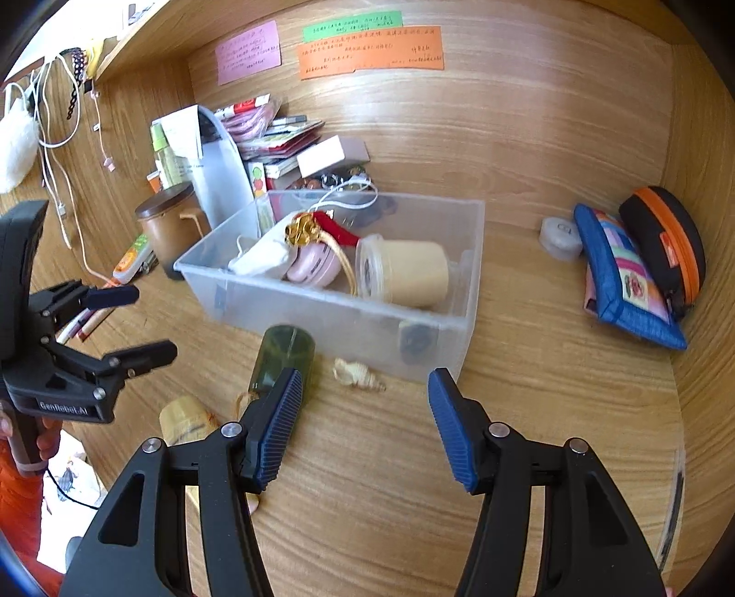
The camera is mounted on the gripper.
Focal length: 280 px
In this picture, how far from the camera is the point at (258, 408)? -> Around 8.5cm.
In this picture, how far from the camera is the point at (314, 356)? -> Around 22.7cm.
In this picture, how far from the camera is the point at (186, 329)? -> Around 26.1cm.
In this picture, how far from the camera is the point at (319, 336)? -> Around 20.7cm.
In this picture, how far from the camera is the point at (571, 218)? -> Around 29.6cm.
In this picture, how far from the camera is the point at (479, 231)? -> Around 20.0cm.
